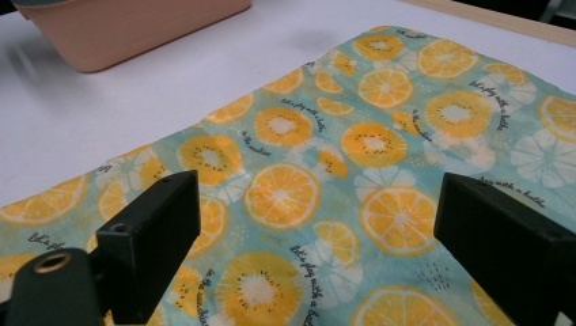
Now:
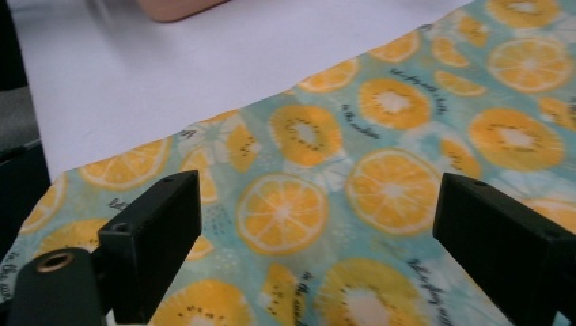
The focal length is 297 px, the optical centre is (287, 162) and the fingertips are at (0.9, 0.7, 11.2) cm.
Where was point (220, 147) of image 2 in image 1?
[135, 177]
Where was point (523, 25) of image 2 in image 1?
[380, 58]
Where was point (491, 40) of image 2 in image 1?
[358, 71]
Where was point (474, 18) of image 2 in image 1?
[346, 55]
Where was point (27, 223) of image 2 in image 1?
out of view
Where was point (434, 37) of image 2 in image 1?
[316, 71]
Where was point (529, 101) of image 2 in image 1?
[385, 114]
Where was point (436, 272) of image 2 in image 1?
[312, 253]
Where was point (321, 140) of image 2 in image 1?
[224, 162]
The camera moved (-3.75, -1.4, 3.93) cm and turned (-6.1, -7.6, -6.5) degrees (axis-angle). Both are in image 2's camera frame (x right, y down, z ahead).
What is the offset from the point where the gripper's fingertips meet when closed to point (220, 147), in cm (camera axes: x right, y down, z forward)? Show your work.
In image 1: (135, 177)
Lens distortion: small
Corrected for the turn = (135, 177) rotated by (6.1, 7.6, 6.5) degrees = (182, 131)
Parallax in x = 182 - 220 = -38 px
Pixels from centre = 182 - 287 = -105 px
Depth = (focal length * move right - pixels from centre * move ahead) / parallax = (297 * (-3.75) - (-105) * 3.93) / (-38) = (-1113.75 - (-412.65)) / (-38) = -701.1 / (-38) = 18.4 cm
Right of the camera = (x - centre x) * depth / focal length = (220 - 287) * 18.4 / 297 = -4.2 cm
Down from the camera = (y - centre y) * depth / focal length = (147 - 162) * 18.4 / 297 = -0.9 cm
From the fingertips = (right, down, depth) - fingertips = (-4.2, -0.9, 18.4) - (0.9, 0.7, 11.2) = (-5.1, -1.6, 7.2) cm
Would the fingertips close on that exact spot? no
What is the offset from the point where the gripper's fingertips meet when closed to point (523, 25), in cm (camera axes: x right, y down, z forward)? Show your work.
In image 1: (380, 58)
Lens distortion: small
Corrected for the turn = (380, 58) rotated by (6.1, 7.6, 6.5) degrees = (445, 29)
Parallax in x = 445 - 523 = -78 px
Pixels from centre = 445 - 287 = 158 px
Depth = (focal length * move right - pixels from centre * move ahead) / parallax = (297 * (-3.75) - 158 * 3.93) / (-78) = (-1113.75 - 620.94) / (-78) = -1734.69 / (-78) = 22.2 cm
Right of the camera: about 17.9 cm
Down from the camera: about -10.4 cm
From the fingertips = (right, down, depth) - fingertips = (17.9, -10.4, 22.2) - (0.9, 0.7, 11.2) = (17.0, -11.1, 11.0) cm
Would the fingertips close on that exact spot? no
